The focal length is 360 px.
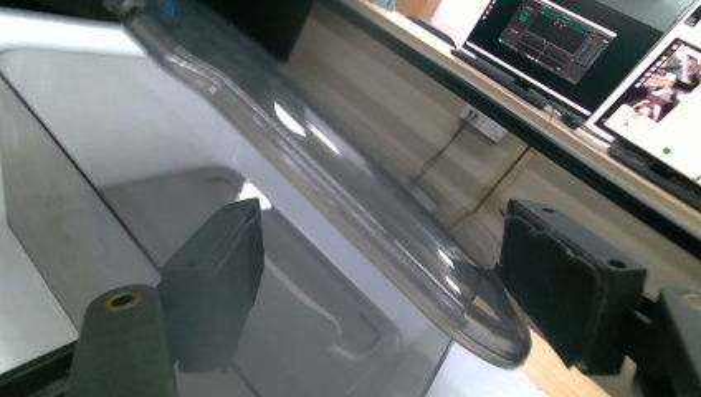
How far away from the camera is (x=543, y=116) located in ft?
4.025

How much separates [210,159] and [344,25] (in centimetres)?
130.5

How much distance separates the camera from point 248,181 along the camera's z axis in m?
0.328

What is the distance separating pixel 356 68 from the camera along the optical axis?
58.16 inches

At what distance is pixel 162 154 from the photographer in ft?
0.997

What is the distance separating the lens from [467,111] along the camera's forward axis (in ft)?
4.186

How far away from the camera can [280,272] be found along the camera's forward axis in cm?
26.4

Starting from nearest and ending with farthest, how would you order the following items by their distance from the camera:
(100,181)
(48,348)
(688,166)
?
(48,348) → (100,181) → (688,166)

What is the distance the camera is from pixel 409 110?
1414 millimetres

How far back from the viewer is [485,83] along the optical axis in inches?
48.30

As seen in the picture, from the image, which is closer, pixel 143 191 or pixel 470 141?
pixel 143 191

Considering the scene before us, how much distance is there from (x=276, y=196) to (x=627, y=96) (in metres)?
1.511

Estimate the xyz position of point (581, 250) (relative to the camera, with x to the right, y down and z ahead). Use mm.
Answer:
(44, 10, 69)

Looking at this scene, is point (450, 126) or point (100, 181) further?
point (450, 126)

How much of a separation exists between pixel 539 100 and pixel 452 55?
394 mm

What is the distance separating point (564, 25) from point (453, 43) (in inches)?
22.12

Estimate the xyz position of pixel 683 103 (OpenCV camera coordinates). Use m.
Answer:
(1.145, -0.324, 1.226)

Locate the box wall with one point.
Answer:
(73, 205)
